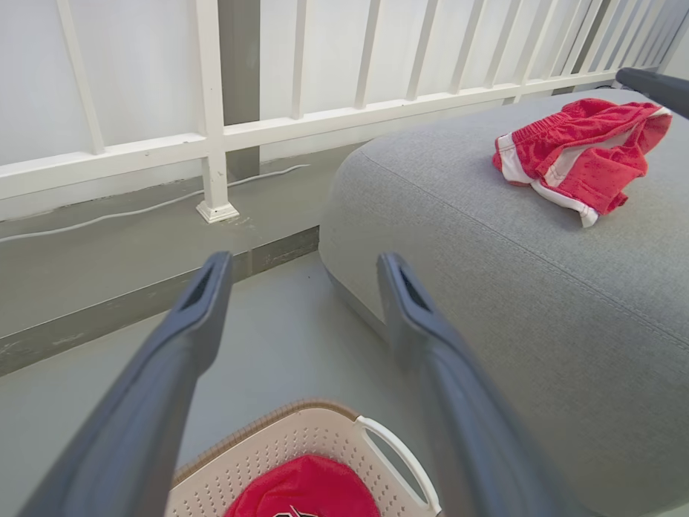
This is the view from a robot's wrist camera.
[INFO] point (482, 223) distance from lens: 42.8 centimeters.
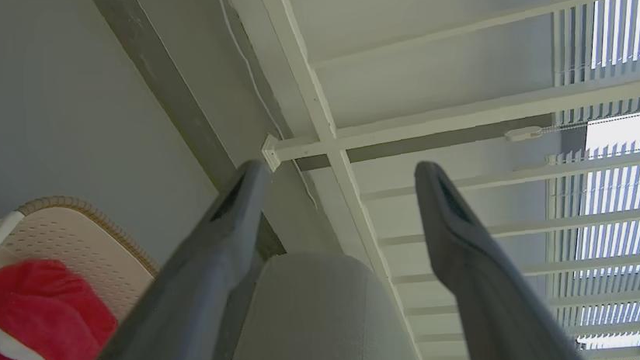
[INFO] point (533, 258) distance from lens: 131.4 centimeters.
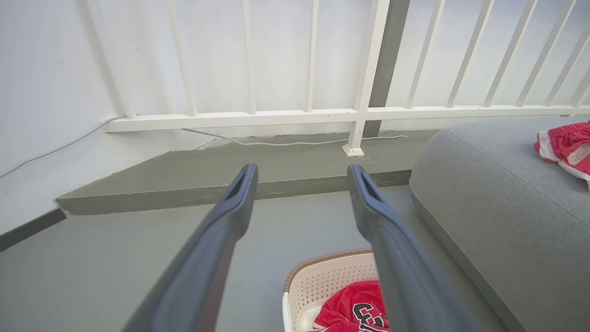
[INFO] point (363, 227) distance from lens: 8.9 centimeters.
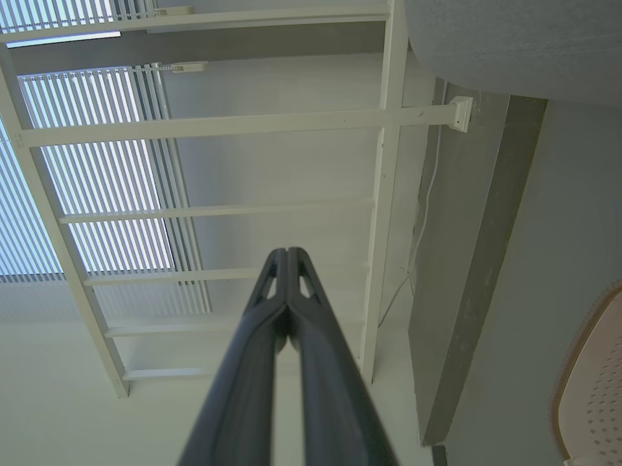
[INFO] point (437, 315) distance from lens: 90.2 centimeters.
